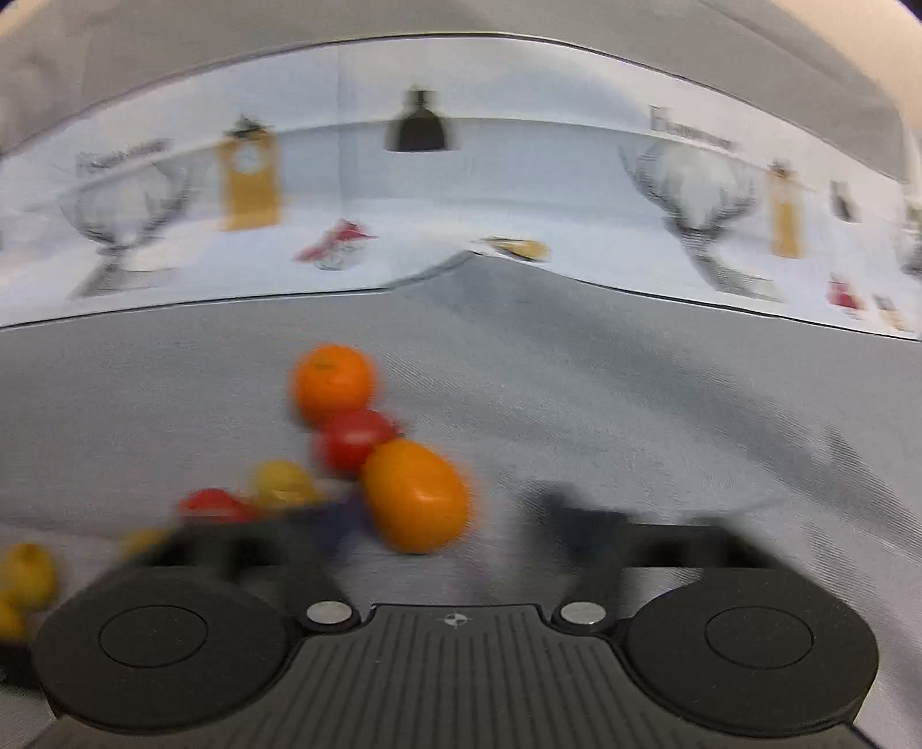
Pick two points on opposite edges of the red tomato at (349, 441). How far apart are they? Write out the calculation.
Real size: about 3.0 cm
Edge pixels: (325, 468), (378, 412)
Apparent size = sqrt((378 - 325)^2 + (468 - 412)^2) = 77 px
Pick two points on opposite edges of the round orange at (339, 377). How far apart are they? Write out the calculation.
Real size: about 3.8 cm
Edge pixels: (293, 400), (371, 363)
Apparent size = sqrt((371 - 293)^2 + (400 - 363)^2) = 86 px
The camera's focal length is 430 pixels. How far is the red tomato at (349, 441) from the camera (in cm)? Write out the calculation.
Distance from the camera = focal length * real size / apparent size = 430 * 3.0 / 77 = 16.8 cm
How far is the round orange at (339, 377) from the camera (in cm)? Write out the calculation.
Distance from the camera = focal length * real size / apparent size = 430 * 3.8 / 86 = 19.0 cm
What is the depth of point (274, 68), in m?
0.296
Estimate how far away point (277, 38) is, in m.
0.281
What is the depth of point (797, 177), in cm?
38.0
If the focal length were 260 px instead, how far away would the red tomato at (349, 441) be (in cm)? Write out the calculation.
Distance from the camera = focal length * real size / apparent size = 260 * 3.0 / 77 = 10.1 cm
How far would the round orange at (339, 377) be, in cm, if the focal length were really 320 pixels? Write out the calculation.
Distance from the camera = focal length * real size / apparent size = 320 * 3.8 / 86 = 14.1 cm
